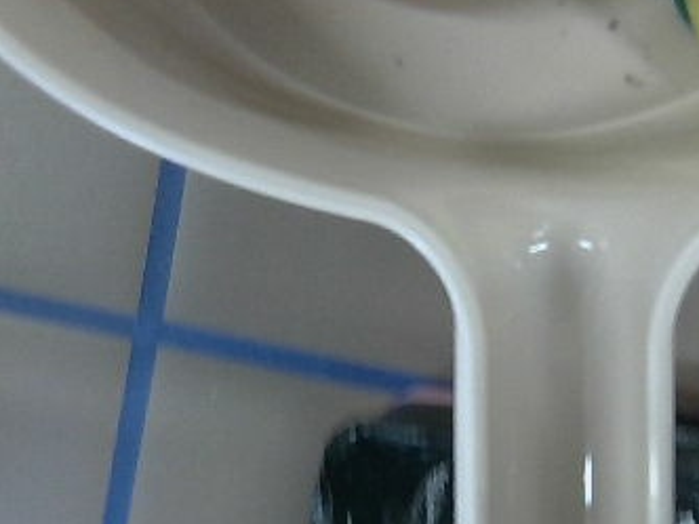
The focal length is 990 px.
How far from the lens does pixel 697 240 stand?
13.6cm

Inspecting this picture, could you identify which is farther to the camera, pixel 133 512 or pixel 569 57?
pixel 133 512

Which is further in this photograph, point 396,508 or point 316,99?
point 396,508

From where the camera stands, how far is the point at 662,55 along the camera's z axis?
0.195m

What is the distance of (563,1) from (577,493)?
10.5 centimetres

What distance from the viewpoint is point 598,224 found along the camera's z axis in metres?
0.146

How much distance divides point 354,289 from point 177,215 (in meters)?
0.068

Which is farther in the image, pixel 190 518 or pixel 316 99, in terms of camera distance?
pixel 190 518

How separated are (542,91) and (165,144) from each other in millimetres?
84

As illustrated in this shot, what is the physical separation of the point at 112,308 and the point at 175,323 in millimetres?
23

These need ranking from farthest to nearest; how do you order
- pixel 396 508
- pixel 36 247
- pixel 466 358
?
pixel 36 247, pixel 396 508, pixel 466 358

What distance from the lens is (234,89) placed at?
0.630 feet

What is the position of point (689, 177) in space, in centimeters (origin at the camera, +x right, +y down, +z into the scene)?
(5.4, -1.4, 15.4)

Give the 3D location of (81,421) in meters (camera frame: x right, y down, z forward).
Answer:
(-0.100, 0.061, 0.385)

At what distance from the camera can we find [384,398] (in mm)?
364

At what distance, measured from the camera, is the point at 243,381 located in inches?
14.65

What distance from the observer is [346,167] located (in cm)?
16.1

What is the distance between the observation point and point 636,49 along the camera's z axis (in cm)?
19.7

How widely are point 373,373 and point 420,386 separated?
0.018 m

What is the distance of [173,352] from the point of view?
0.375 m

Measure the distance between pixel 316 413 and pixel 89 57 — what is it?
0.729 feet

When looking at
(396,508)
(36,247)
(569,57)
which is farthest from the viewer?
(36,247)

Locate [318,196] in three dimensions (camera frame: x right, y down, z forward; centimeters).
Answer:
(-0.4, -0.9, 14.7)
